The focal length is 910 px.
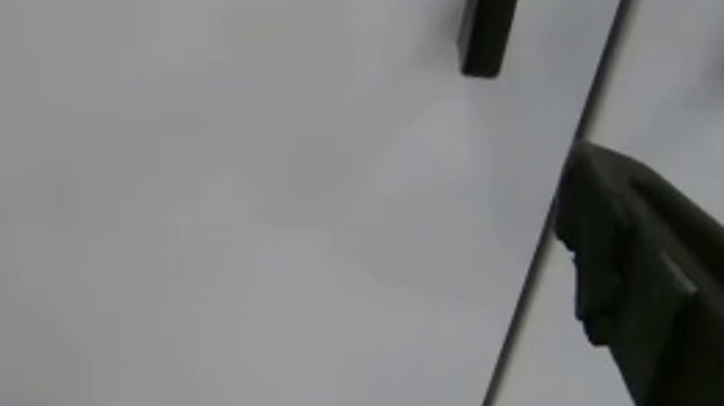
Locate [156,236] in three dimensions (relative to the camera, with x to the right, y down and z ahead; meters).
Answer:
(-0.083, 0.014, 0.358)

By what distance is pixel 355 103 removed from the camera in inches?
12.25

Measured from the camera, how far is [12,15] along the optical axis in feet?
0.996

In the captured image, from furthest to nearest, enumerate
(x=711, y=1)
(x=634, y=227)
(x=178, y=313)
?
(x=178, y=313), (x=711, y=1), (x=634, y=227)

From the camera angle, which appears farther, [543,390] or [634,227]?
[543,390]

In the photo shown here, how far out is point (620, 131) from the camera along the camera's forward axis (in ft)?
1.002

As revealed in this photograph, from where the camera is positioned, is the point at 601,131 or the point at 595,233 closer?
the point at 595,233

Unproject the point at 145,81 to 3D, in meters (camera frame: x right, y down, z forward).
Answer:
(-0.078, -0.044, 0.316)

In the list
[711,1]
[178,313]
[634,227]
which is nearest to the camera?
[634,227]

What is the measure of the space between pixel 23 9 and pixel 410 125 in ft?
0.460

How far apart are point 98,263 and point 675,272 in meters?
0.304

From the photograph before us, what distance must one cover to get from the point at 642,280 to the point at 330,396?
0.303 m

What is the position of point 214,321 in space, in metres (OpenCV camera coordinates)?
(-0.063, 0.051, 0.381)

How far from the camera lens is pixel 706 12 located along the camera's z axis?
279 millimetres

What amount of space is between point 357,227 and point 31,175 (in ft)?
0.433

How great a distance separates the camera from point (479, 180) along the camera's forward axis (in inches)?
12.71

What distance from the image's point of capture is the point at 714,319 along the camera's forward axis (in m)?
0.099

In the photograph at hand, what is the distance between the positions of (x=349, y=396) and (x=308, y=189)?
0.111 m

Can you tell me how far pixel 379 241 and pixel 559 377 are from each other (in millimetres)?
93

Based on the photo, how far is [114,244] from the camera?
365 millimetres

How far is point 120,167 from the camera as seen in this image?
0.341 m

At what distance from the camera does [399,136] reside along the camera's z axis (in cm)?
31.6

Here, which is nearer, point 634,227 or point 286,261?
point 634,227
